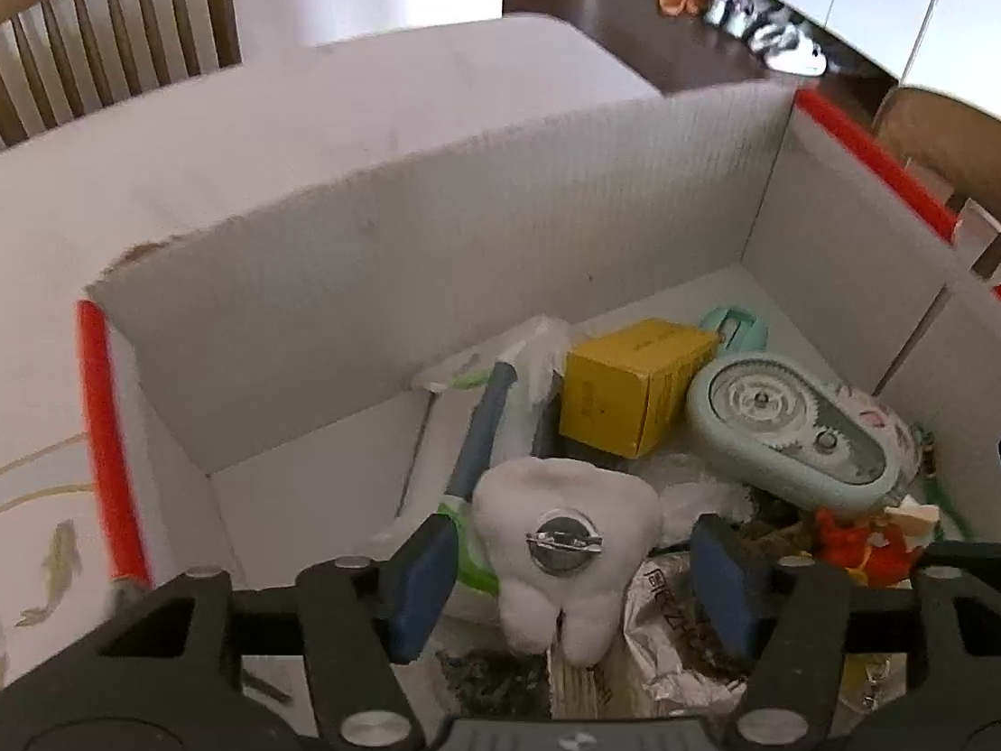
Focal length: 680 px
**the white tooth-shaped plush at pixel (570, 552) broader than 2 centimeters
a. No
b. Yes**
b.

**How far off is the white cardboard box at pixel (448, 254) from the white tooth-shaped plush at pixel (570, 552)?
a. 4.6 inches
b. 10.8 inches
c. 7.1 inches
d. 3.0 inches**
a.

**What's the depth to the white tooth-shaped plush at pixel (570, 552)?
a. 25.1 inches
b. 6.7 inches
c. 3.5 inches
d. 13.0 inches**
b.

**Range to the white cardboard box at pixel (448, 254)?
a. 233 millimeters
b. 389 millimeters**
a.

